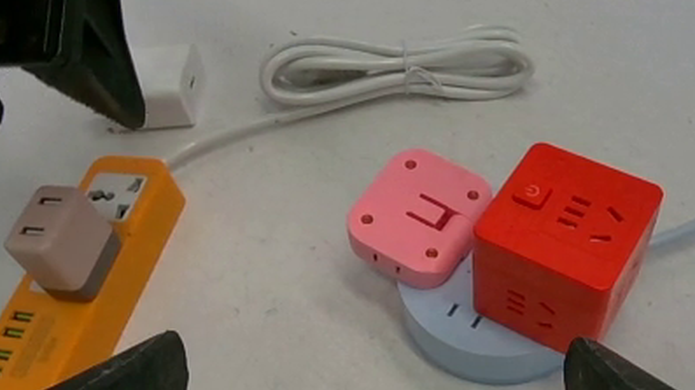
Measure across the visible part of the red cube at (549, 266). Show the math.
True size ≈ 8.0 cm
Edges: (523, 333), (592, 161)
Size in pixels = √((592 − 523)² + (333 − 161)²) = 185 px
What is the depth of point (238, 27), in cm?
51.7
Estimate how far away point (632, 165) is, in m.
0.398
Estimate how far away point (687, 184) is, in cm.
38.6
